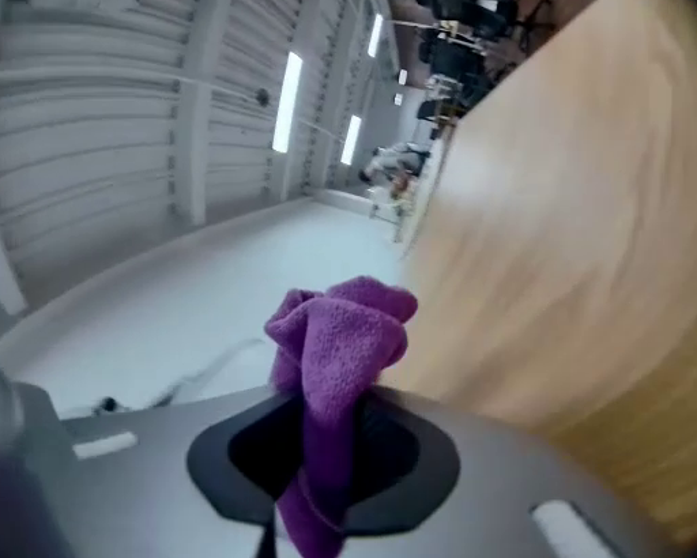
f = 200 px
camera range to the purple cloth seen at (341,335) = 0.09 meters.
pixel (388,398) depth from viewpoint = 0.08 meters.
spatial distance pixel (361,387) to pixel (353,312) = 0.03 meters.
pixel (308,429) or pixel (444,434) nearer camera = Pixel (444,434).
distance between pixel (308,429) and pixel (375,353) = 0.05 meters.
camera range to pixel (381,404) = 0.07 meters.
point-to-point distance the purple cloth seen at (341,335)–pixel (388,398) = 0.03 meters.
